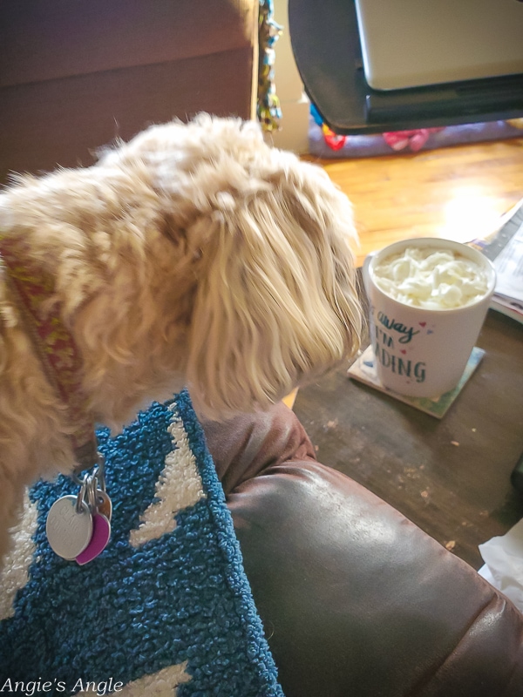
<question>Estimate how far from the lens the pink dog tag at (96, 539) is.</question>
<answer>approximately 14.1 in</answer>
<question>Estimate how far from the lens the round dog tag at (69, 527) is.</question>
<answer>approximately 14.3 in</answer>
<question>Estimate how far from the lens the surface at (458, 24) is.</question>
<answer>approximately 14.0 in</answer>
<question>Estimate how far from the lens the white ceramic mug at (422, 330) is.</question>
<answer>approximately 17.5 in</answer>
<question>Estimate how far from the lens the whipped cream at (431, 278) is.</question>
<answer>approximately 18.1 in</answer>
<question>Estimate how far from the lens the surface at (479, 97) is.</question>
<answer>approximately 13.5 in</answer>
